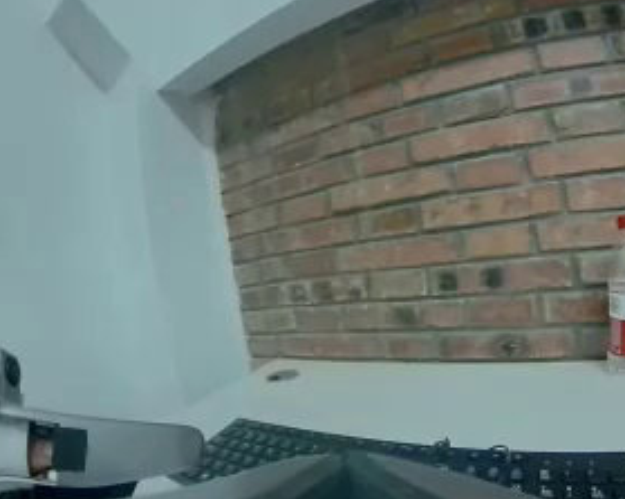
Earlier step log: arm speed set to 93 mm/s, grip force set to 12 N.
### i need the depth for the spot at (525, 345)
approx. 20 inches

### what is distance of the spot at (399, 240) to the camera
approx. 26 inches

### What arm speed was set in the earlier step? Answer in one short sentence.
The arm speed was set to 93 mm/s.

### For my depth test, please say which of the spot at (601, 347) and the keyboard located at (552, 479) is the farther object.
the spot at (601, 347)

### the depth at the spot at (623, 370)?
approx. 14 inches

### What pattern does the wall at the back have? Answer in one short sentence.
It has rows of reddish bricks with grey mortar lines between them.

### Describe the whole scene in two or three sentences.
A white desk surface sits against a brick wall, with a pale wall on the left. A black keyboard lies along the front, partly hidden by grey gripper parts at the bottom of the view. A clear bottle with a red cap is partly visible at the right edge.

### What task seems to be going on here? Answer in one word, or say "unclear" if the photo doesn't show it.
Unclear

